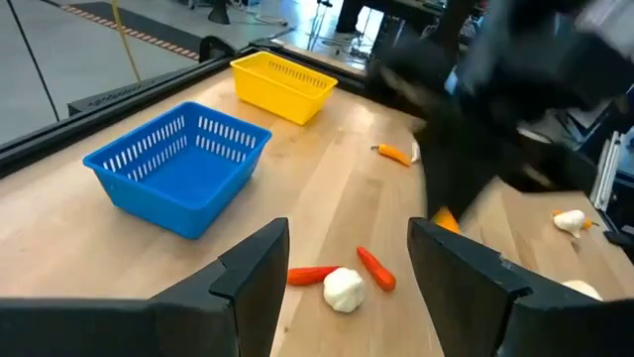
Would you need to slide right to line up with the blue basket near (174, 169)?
no
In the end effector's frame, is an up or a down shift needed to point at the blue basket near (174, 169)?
down
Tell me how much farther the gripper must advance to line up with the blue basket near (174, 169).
about 24.8 cm
